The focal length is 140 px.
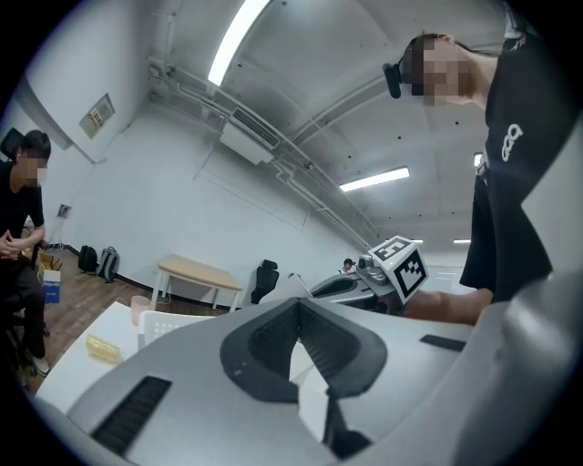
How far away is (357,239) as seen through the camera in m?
4.684

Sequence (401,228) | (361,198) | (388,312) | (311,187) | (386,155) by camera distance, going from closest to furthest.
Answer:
(388,312) → (386,155) → (311,187) → (361,198) → (401,228)

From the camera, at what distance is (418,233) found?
14.266ft

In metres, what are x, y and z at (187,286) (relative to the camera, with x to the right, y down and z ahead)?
(-1.830, 0.909, 1.902)

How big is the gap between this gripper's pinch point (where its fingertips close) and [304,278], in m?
3.658

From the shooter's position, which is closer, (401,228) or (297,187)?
(297,187)

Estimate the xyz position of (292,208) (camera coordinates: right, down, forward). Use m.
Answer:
(-0.052, -0.598, 3.378)

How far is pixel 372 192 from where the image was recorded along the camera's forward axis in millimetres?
3490

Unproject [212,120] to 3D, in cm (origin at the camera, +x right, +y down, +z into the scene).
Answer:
(-161.8, -221.7, 201.7)

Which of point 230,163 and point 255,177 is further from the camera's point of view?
point 255,177

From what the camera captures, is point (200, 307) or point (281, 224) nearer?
point (200, 307)

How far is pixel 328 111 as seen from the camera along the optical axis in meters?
1.576

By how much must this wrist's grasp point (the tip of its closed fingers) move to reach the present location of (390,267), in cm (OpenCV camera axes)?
(11.8, -0.8, 4.8)

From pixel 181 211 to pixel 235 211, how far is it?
0.957 m

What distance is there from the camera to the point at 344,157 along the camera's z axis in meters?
2.689

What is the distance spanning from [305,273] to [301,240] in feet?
2.930

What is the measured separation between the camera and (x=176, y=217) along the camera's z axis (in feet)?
6.054

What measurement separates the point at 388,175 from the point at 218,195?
289.3cm

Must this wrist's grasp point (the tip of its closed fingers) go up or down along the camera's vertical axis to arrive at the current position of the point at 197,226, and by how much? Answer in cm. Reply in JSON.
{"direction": "up", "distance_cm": 16.9}

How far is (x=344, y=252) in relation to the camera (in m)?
4.846

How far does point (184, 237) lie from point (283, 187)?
2.345m

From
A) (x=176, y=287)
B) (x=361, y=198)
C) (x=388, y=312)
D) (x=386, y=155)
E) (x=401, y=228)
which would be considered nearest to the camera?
(x=388, y=312)

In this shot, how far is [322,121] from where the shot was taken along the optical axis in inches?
76.20

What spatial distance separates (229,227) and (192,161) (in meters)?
1.393

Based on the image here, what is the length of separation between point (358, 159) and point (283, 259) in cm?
281.9

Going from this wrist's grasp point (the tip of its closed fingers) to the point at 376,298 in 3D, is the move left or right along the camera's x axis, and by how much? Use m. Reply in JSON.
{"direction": "right", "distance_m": 0.102}

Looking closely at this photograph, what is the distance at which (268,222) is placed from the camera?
2941 mm
